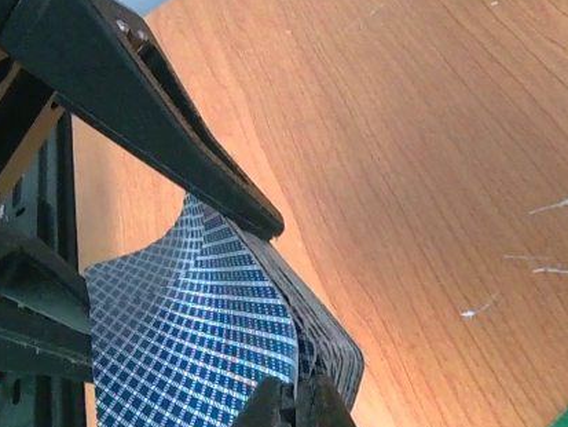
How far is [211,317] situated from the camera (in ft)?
0.405

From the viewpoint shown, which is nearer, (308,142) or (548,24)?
(548,24)

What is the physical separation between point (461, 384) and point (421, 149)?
0.118 meters

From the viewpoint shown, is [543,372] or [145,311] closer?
[145,311]

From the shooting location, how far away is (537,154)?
24.3cm

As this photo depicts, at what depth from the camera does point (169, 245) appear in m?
0.158

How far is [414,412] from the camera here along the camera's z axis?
22.0cm

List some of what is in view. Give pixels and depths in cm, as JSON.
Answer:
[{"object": "deck", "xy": [197, 327], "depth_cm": 12.5}]

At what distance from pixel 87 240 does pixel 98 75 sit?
287 mm

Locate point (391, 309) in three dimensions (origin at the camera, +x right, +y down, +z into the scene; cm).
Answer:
(4.9, 4.4, 24.5)

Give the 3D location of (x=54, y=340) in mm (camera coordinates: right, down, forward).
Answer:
(-59, 32, 137)

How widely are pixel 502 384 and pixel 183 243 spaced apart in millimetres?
139

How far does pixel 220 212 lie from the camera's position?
13.6 centimetres

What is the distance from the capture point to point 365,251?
265 mm

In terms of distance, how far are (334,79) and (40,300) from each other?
0.730 feet

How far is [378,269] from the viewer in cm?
25.7

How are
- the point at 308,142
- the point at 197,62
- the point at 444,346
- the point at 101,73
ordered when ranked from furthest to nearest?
the point at 197,62 → the point at 308,142 → the point at 444,346 → the point at 101,73

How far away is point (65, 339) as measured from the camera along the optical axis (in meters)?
0.141
